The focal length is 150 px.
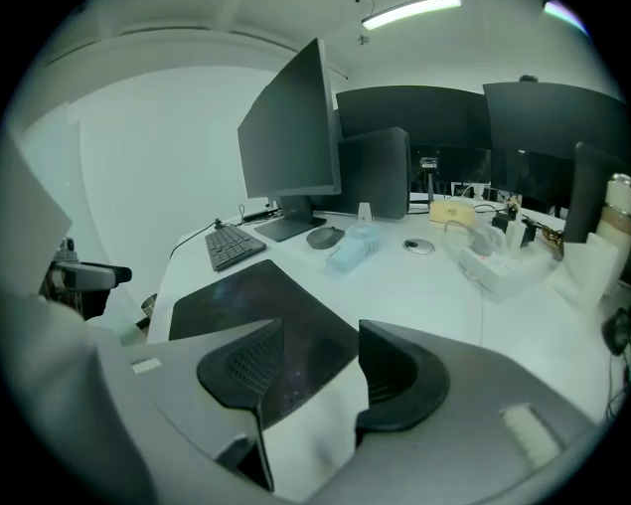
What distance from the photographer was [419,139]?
0.374 meters

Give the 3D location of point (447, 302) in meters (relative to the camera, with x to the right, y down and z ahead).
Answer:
(0.163, 0.063, 0.144)

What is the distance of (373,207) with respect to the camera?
410mm

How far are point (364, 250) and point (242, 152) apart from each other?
0.618m

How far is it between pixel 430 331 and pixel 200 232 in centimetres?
92.8

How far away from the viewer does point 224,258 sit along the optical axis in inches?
12.50

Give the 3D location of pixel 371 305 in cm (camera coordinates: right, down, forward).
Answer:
(6.8, 6.5, 17.1)

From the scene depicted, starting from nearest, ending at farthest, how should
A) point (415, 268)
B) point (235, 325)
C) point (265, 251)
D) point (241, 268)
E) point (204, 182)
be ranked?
point (235, 325) < point (415, 268) < point (241, 268) < point (265, 251) < point (204, 182)

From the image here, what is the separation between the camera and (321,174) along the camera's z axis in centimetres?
25.5

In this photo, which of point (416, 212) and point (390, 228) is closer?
point (390, 228)

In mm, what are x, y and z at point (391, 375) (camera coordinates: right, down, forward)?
(44, 73, 68)

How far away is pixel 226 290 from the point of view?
232 millimetres

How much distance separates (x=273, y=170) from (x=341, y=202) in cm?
24.5

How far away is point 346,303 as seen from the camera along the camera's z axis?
180 millimetres

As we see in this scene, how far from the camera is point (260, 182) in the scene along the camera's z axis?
1.530 feet

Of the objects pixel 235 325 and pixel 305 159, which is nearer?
pixel 235 325

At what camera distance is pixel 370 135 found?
31.3 cm

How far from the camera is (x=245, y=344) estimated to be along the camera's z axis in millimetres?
68

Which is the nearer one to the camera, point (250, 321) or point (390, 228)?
point (250, 321)

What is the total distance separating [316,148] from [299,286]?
241 mm

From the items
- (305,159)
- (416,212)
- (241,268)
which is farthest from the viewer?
(416,212)

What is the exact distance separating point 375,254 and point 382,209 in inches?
7.58

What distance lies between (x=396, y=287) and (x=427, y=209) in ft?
1.431
